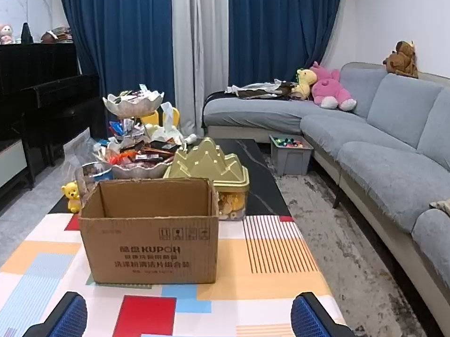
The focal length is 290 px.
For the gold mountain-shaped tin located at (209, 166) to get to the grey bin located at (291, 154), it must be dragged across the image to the right.
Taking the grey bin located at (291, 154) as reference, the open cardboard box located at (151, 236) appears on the left side in the photo.
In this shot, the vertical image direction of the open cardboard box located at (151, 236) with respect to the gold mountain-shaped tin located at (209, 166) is down.
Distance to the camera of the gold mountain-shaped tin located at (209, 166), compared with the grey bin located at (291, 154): closer.
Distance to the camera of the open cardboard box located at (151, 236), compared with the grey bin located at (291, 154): closer.
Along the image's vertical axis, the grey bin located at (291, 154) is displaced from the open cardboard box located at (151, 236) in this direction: up.
